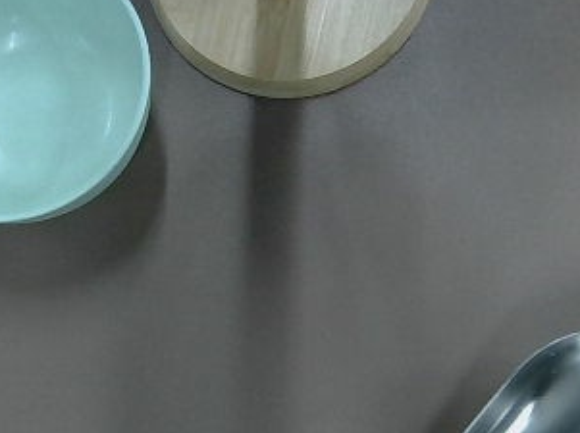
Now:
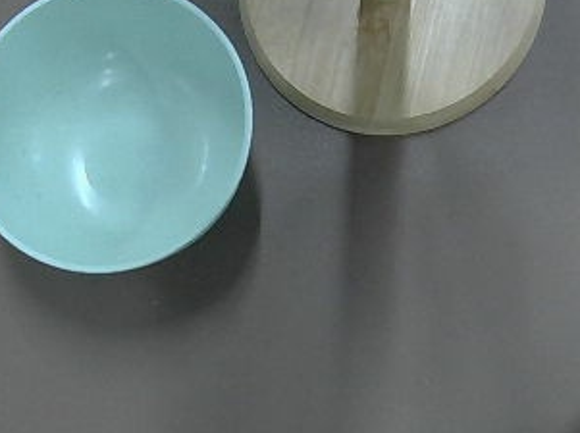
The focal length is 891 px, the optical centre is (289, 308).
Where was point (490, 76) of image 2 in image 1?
[384, 39]
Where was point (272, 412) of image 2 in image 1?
[178, 366]
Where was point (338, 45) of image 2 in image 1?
[239, 11]
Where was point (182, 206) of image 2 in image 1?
[88, 166]
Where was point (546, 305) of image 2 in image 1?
[441, 256]
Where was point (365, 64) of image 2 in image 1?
[265, 29]
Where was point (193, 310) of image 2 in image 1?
[100, 268]
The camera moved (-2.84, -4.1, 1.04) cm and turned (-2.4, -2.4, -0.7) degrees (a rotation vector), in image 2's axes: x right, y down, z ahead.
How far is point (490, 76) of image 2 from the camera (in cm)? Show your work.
Same point in image 1: (384, 39)
Lens distortion: small
With the camera's turn undone = (384, 39) rotated by (2.4, 2.4, 0.7) degrees = (427, -2)
Parallax in y = -2 - 76 = -78 px
Pixels from centre = -2 - 308 = -310 px
Depth = (focal length * move down - pixels from centre * move ahead) / parallax = (891 * (-4.1) - (-310) * 1.04) / (-78) = (-3653.1 - (-322.4)) / (-78) = -3330.7 / (-78) = 42.7 cm
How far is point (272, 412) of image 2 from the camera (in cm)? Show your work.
Same point in image 1: (178, 366)
Lens distortion: small
With the camera's turn undone = (178, 366) rotated by (2.4, 2.4, 0.7) degrees = (215, 327)
Parallax in y = 327 - 412 = -85 px
Pixels from centre = 327 - 308 = 19 px
Depth = (focal length * move down - pixels from centre * move ahead) / parallax = (891 * (-4.1) - 19 * 1.04) / (-85) = (-3653.1 - 19.76) / (-85) = -3672.86 / (-85) = 43.2 cm
